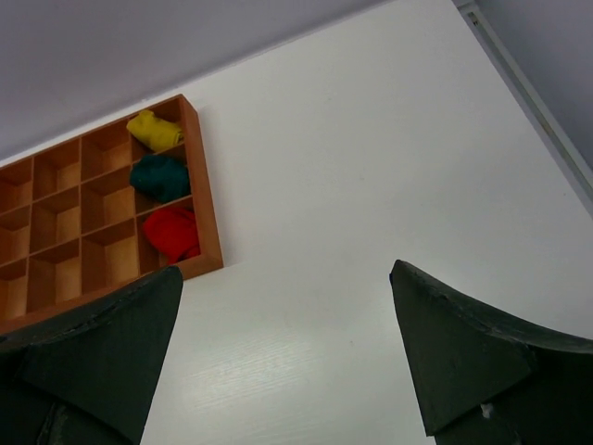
Query: Length of the straight line joining the surface at (309, 172) and the surface at (469, 290)?
A. 129 mm B. 832 mm C. 240 mm D. 446 mm
Result: C
Query: Which is at a greater distance from the camera, the surface at (83, 167) or the surface at (469, 290)?
A. the surface at (83, 167) B. the surface at (469, 290)
Result: A
Query: The surface at (377, 269) from the surface at (302, 57), distance?
A. 192 mm B. 352 mm
Result: B
Query: The surface at (136, 240) and the surface at (302, 57): which one is nearer to the camera?
A. the surface at (136, 240) B. the surface at (302, 57)
Result: A
Query: Depth check: which is nearer the camera, the surface at (309, 172) or the surface at (323, 350)?
A. the surface at (309, 172) B. the surface at (323, 350)
Result: B
Query: Could you estimate how far the surface at (377, 269) is from the camera?
A. 716 mm B. 423 mm C. 147 mm D. 249 mm
Result: B
